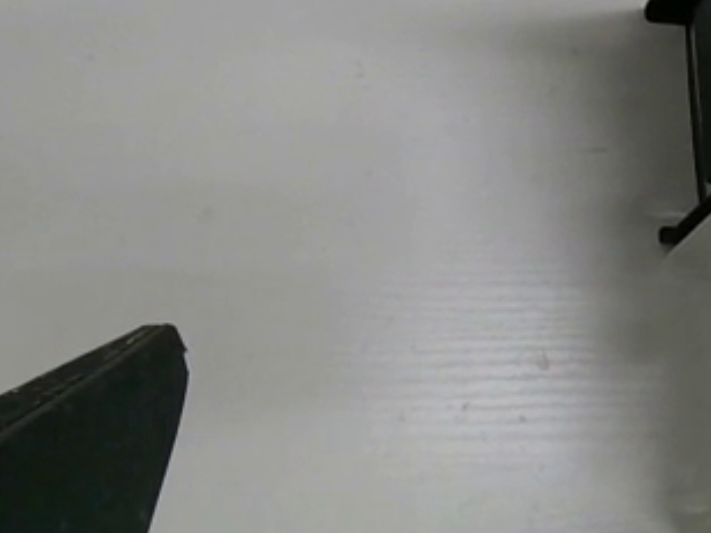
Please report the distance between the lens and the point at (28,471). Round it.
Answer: 11 cm
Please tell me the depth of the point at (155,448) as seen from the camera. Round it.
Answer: 15 cm
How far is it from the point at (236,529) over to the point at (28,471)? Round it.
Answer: 21 cm
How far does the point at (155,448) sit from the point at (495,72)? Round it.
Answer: 25 cm
